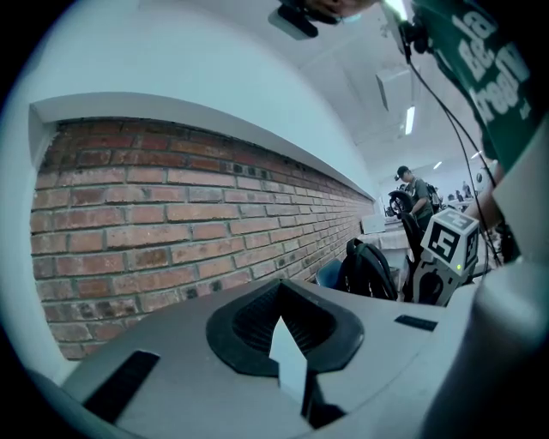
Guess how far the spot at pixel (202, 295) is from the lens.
Around 32.4 cm.

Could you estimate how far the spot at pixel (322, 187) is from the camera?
Around 100.0 cm.

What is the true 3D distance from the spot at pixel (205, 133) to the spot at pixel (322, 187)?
Around 88.2 cm.

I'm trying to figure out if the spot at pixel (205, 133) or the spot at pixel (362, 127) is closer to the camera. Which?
The spot at pixel (205, 133).

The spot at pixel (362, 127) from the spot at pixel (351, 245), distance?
Around 334.3 cm.

